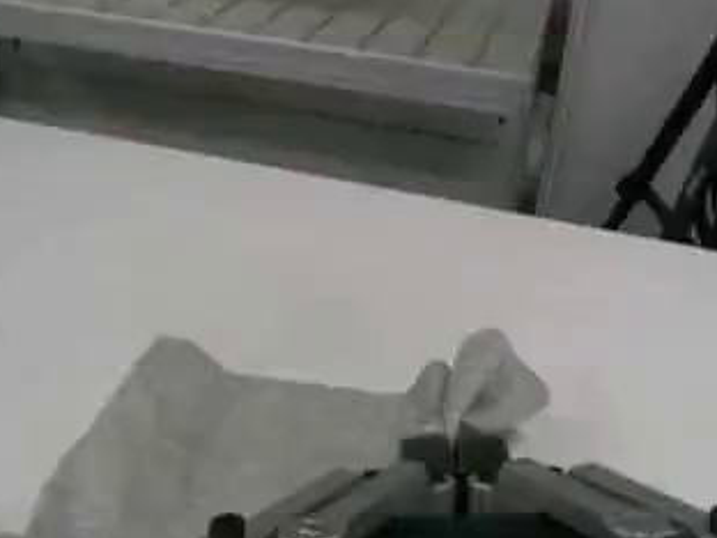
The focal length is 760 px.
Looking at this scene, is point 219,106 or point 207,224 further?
point 219,106

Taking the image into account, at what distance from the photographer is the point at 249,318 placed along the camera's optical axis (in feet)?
0.96

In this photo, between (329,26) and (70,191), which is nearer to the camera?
(70,191)

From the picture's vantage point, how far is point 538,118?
0.63m

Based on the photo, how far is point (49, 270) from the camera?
317 millimetres

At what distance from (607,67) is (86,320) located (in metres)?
0.96

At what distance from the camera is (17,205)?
1.182ft

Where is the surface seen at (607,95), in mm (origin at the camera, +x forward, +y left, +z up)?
(1095, -367, 255)

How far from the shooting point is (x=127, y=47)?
82.4 centimetres

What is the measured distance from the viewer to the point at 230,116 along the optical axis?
47.69 inches

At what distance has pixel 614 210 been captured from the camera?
3.762ft

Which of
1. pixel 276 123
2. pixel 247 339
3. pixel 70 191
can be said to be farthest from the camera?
pixel 276 123

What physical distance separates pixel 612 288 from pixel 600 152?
0.88 metres

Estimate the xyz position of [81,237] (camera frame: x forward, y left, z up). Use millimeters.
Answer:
(337, 117, 13)

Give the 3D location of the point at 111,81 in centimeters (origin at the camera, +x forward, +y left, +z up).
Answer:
(125.1, 38.7, 29.5)

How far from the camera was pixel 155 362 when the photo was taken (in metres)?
0.26

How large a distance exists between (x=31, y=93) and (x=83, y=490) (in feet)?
4.03

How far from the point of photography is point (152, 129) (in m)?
1.27

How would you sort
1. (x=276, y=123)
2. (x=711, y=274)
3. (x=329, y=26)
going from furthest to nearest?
(x=276, y=123) → (x=329, y=26) → (x=711, y=274)

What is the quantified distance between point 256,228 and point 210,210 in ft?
0.09

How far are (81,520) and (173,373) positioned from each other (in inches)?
2.33

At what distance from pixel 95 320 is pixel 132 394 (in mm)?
53

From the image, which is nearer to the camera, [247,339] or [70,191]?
[247,339]
